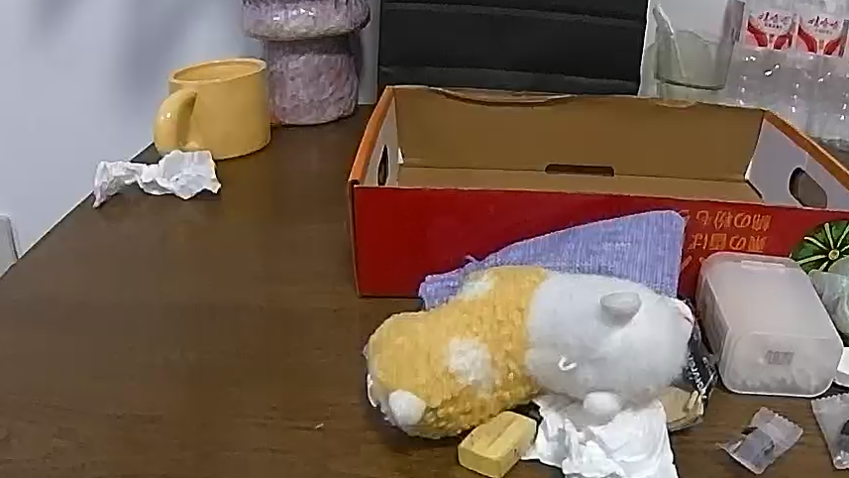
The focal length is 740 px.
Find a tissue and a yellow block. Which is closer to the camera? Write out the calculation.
Tissue: at (180, 175), depth: about 56.1 cm
Yellow block: at (488, 448), depth: about 31.1 cm
Compare the depths: 31.1 < 56.1
Closer to the camera: yellow block
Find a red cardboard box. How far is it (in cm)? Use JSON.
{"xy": [665, 157], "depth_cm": 62.6}
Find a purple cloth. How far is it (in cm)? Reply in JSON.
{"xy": [637, 247], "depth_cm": 36.2}
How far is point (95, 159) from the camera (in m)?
0.843
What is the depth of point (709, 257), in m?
0.426
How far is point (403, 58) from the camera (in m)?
0.680
